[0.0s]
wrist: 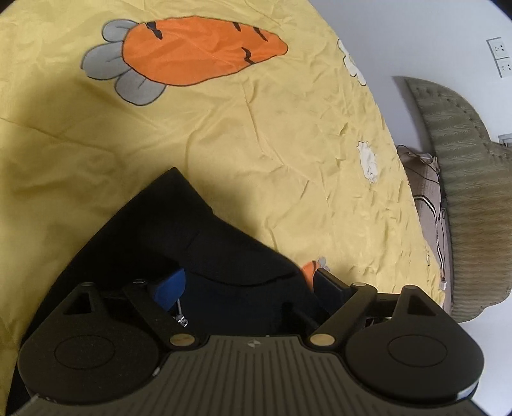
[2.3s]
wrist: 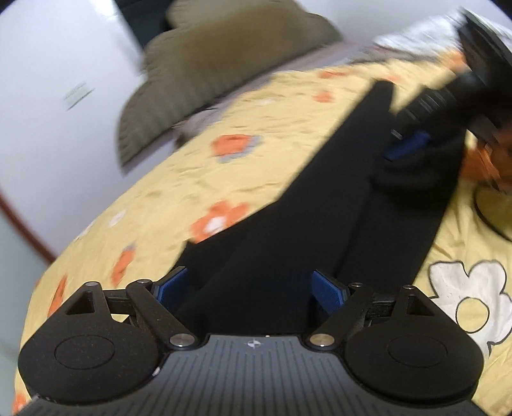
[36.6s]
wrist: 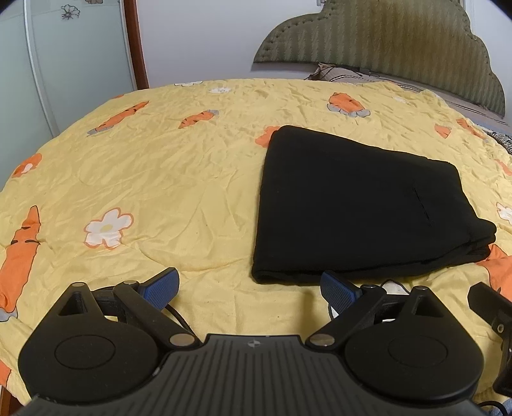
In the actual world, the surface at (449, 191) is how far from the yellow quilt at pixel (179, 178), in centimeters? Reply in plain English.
The surface at (449, 191) and the yellow quilt at pixel (179, 178) are 34.3 cm apart.

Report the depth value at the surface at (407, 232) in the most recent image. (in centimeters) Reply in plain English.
The range from the camera to the surface at (407, 232) in the most recent image is 18.4 cm.

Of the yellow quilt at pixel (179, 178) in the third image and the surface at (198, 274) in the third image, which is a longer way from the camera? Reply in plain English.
Comparing the yellow quilt at pixel (179, 178) in the third image with the surface at (198, 274) in the third image, the object at greater depth is the yellow quilt at pixel (179, 178) in the third image.

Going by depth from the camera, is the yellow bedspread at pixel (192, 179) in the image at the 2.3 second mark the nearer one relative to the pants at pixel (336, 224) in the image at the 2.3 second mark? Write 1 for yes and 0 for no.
0

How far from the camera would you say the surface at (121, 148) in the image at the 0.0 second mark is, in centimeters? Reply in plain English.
Looking through the camera, the surface at (121, 148) in the image at the 0.0 second mark is about 13.6 cm away.

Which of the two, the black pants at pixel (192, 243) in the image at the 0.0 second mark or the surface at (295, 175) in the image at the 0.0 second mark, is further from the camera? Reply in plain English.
Comparing the surface at (295, 175) in the image at the 0.0 second mark and the black pants at pixel (192, 243) in the image at the 0.0 second mark, the more distant object is the surface at (295, 175) in the image at the 0.0 second mark.

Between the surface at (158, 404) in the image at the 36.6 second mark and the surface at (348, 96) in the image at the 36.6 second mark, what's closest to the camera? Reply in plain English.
Measured from the camera, the closer of the surface at (158, 404) in the image at the 36.6 second mark and the surface at (348, 96) in the image at the 36.6 second mark is the surface at (158, 404) in the image at the 36.6 second mark.

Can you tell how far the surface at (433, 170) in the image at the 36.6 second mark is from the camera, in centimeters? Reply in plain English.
The surface at (433, 170) in the image at the 36.6 second mark sits 24.5 cm from the camera.

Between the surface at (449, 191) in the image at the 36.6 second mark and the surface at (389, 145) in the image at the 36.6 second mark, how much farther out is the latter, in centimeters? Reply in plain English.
Relative to the surface at (449, 191) in the image at the 36.6 second mark, the surface at (389, 145) in the image at the 36.6 second mark is further back by 13.3 cm.

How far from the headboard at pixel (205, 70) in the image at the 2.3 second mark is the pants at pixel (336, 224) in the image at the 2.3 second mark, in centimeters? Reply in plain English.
The 3D distance between the pants at pixel (336, 224) in the image at the 2.3 second mark and the headboard at pixel (205, 70) in the image at the 2.3 second mark comes to 142.2 cm.

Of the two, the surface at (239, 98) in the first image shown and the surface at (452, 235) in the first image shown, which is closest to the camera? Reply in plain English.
In the depth comparison of the surface at (239, 98) in the first image shown and the surface at (452, 235) in the first image shown, the closer one is the surface at (239, 98) in the first image shown.

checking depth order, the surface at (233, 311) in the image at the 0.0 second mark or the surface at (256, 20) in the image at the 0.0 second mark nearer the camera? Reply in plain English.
In the comparison between the surface at (233, 311) in the image at the 0.0 second mark and the surface at (256, 20) in the image at the 0.0 second mark, the closer to the camera is the surface at (233, 311) in the image at the 0.0 second mark.

